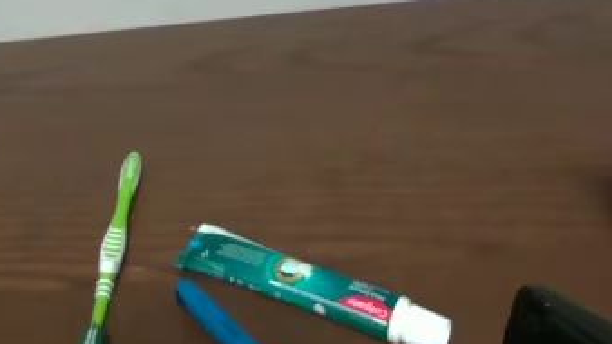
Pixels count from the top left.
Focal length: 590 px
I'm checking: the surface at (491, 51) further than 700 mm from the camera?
no

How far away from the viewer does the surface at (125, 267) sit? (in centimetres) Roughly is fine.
Roughly 33 cm from the viewpoint.

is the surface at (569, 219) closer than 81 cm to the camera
yes

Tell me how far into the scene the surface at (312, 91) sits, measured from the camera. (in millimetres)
It's about 474 mm away.

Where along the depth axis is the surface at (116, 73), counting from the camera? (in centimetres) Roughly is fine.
It's about 51 cm away.

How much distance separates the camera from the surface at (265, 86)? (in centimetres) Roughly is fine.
The surface at (265, 86) sits about 48 cm away.

